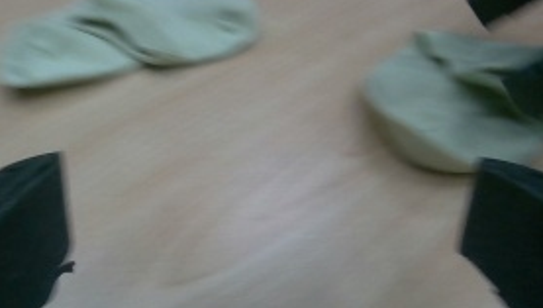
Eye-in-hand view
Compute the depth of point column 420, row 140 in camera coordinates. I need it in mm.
182

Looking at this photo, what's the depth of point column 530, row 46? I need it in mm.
239

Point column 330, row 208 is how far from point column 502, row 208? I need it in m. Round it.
0.08

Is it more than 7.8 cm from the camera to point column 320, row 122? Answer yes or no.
yes

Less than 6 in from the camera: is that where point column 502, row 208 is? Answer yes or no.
yes

